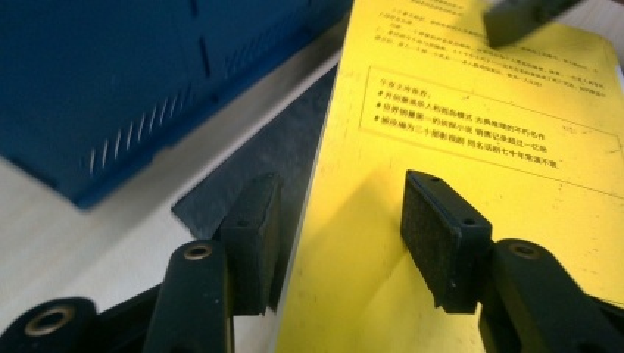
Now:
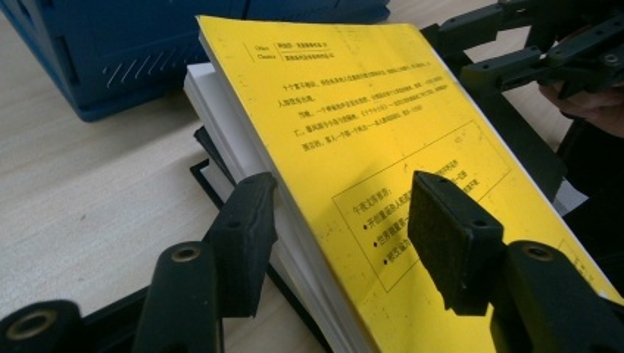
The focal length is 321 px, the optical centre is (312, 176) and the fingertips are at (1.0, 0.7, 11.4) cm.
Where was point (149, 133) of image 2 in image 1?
[147, 204]
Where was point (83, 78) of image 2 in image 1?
[60, 179]
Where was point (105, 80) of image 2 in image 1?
[85, 168]
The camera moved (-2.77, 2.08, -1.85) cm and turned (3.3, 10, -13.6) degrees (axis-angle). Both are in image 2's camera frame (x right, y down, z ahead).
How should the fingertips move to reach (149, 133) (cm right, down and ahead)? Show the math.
Same point in image 1: (147, 204)
Lens distortion: small
Without the rotation = (147, 204) rotated by (-3.3, -10, 13.6) degrees = (63, 175)
Disparity in x = 63 - 149 = -86 px
Pixels from centre = 63 - 312 = -249 px
Depth = (focal length * move right - pixels from centre * move ahead) / disparity = (321 * (-2.77) - (-249) * (-1.85)) / (-86) = (-889.17 - 460.65) / (-86) = -1349.82 / (-86) = 15.7 cm
Right of the camera = (x - centre x) * depth / focal length = (149 - 312) * 15.7 / 321 = -8.0 cm
Down from the camera = (y - centre y) * depth / focal length = (133 - 176) * 15.7 / 321 = -2.1 cm
Offset = (right, down, depth) - fingertips = (-8.0, -2.1, 15.7) - (1.0, 0.7, 11.4) = (-9.0, -2.8, 4.3) cm
Between the fingers? no
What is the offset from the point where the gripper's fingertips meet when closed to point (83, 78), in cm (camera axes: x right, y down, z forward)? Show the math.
Same point in image 1: (60, 179)
Lens distortion: small
Without the rotation = (60, 179) rotated by (-3.3, -10, 13.6) degrees = (-39, 122)
Disparity in x = -39 - 83 = -122 px
Pixels from centre = -39 - 312 = -351 px
Depth = (focal length * move right - pixels from centre * move ahead) / disparity = (321 * (-2.77) - (-351) * (-1.85)) / (-122) = (-889.17 - 649.35) / (-122) = -1538.52 / (-122) = 12.6 cm
Right of the camera = (x - centre x) * depth / focal length = (83 - 312) * 12.6 / 321 = -9.0 cm
Down from the camera = (y - centre y) * depth / focal length = (78 - 176) * 12.6 / 321 = -3.8 cm
Offset = (right, down, depth) - fingertips = (-9.0, -3.8, 12.6) - (1.0, 0.7, 11.4) = (-10.0, -4.5, 1.2) cm
Between the fingers? no
